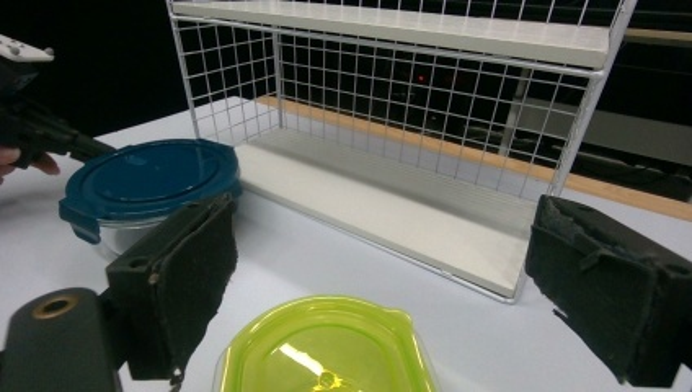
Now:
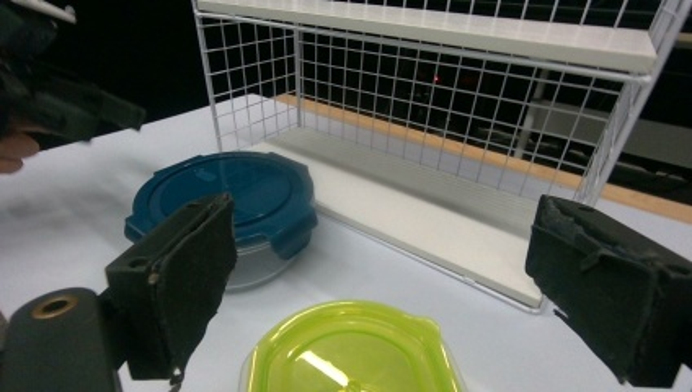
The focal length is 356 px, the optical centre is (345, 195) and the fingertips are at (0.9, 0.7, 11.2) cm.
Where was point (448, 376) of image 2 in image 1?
[418, 364]
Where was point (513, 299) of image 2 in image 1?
[488, 290]
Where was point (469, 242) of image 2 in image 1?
[447, 237]
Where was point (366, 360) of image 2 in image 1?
[341, 351]
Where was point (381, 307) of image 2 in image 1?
[356, 302]
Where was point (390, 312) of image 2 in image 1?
[365, 306]
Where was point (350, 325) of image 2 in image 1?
[326, 319]
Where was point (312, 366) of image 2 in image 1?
[289, 358]
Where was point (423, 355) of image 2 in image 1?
[396, 345]
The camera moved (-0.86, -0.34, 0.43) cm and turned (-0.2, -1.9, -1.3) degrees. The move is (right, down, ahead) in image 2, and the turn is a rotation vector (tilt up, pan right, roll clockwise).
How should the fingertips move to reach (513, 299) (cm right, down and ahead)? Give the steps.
In image 1: (488, 290)
Lens distortion: small
With the camera's turn undone = (488, 290) rotated by (0.2, 1.9, 1.3) degrees = (500, 293)
Disparity in x = 500 - 513 = -13 px
Pixels from centre = 500 - 345 = 155 px
Depth = (focal length * move right - pixels from centre * move ahead) / disparity = (356 * (-0.86) - 155 * 0.43) / (-13) = (-306.16 - 66.65) / (-13) = -372.81 / (-13) = 28.7 cm
Right of the camera = (x - centre x) * depth / focal length = (513 - 345) * 28.7 / 356 = 13.5 cm
Down from the camera = (y - centre y) * depth / focal length = (299 - 195) * 28.7 / 356 = 8.4 cm
From the fingertips = (right, down, depth) - fingertips = (13.5, 8.4, 28.7) - (0.9, 0.7, 11.2) = (12.6, 7.7, 17.5) cm
Between the fingers? no
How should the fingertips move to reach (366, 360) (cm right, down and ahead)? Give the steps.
In image 1: (341, 351)
Lens distortion: small
With the camera's turn undone = (341, 351) rotated by (0.2, 1.9, 1.3) degrees = (349, 350)
Disparity in x = 349 - 366 = -17 px
Pixels from centre = 349 - 345 = 4 px
Depth = (focal length * move right - pixels from centre * move ahead) / disparity = (356 * (-0.86) - 4 * 0.43) / (-17) = (-306.16 - 1.72) / (-17) = -307.88 / (-17) = 18.1 cm
Right of the camera = (x - centre x) * depth / focal length = (366 - 345) * 18.1 / 356 = 1.1 cm
Down from the camera = (y - centre y) * depth / focal length = (360 - 195) * 18.1 / 356 = 8.4 cm
From the fingertips = (right, down, depth) - fingertips = (1.1, 8.4, 18.1) - (0.9, 0.7, 11.2) = (0.2, 7.7, 6.9) cm
Between the fingers? no
